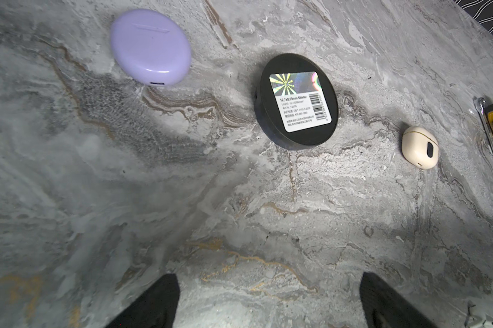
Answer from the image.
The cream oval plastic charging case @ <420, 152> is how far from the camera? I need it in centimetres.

25.2 cm

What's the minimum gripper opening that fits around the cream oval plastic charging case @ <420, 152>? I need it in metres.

0.048 m

